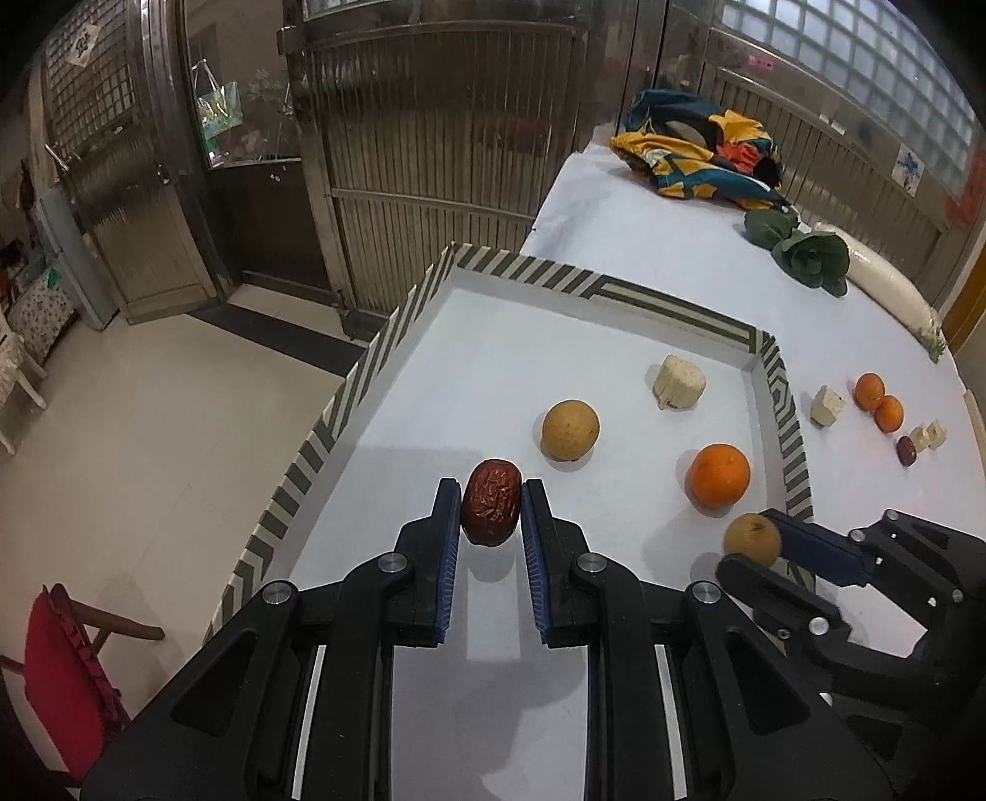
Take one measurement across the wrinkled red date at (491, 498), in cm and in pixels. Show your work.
True size ≈ 2.9 cm
Endpoints: (484, 546), (498, 458)
Apparent size = √((498 - 484)² + (546 - 458)²) = 89 px
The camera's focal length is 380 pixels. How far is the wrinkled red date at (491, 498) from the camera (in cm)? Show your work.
Depth = focal length × true size / apparent size = 380 × 2.9 / 89 = 12.4 cm
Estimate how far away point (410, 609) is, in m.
0.069
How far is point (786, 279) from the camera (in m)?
0.314
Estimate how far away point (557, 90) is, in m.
0.507
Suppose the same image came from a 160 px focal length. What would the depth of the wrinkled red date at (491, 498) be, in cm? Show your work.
Depth = focal length × true size / apparent size = 160 × 2.9 / 89 = 5.2 cm
